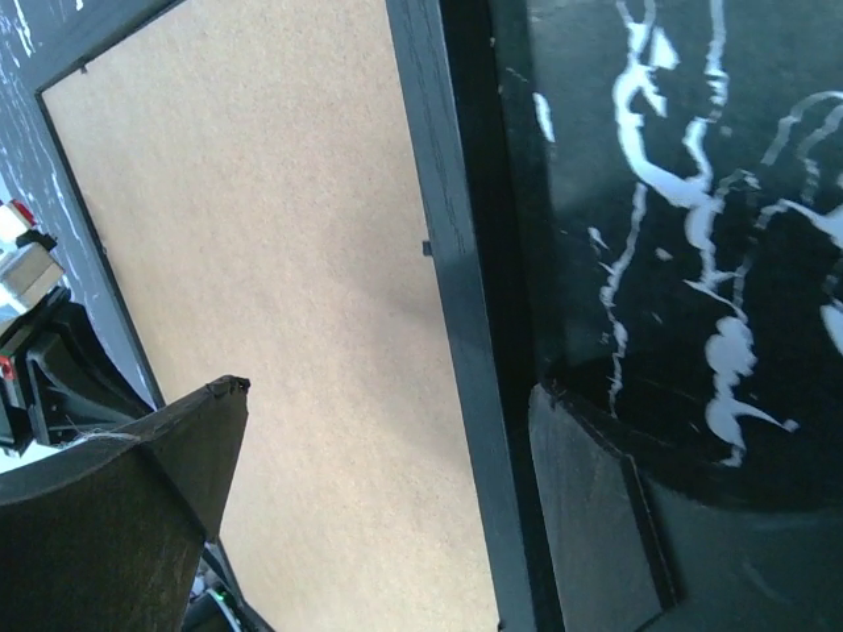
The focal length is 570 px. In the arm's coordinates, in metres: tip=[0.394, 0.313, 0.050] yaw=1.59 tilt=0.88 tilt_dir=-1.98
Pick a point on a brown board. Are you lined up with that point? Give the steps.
Brown board: at (231, 124)
Where the gripper would land if lowered vertically: (447, 352)
Offset right in the picture ≈ -0.112 m
Offset up in the picture ≈ 0.046 m
Picture right, in the arm's axes = (cos(yaw), sin(yaw)) = (cos(1.59), sin(1.59)) = (-0.019, 1.000)
Picture up, in the arm's axes = (-sin(yaw), cos(yaw)) = (-1.000, -0.019)
Move = offset right * picture right + offset up * picture up = -0.112 * (-0.019, 1.000) + 0.046 * (-1.000, -0.019) = (-0.044, -0.113) m
Goal = tip + move = (0.394, 0.313) + (-0.044, -0.113) = (0.350, 0.200) m
Length of the move = sqrt((-0.044)^2 + (-0.113)^2) = 0.121 m
Lined up (within 0.02 m)? 0.121 >= 0.02, so no
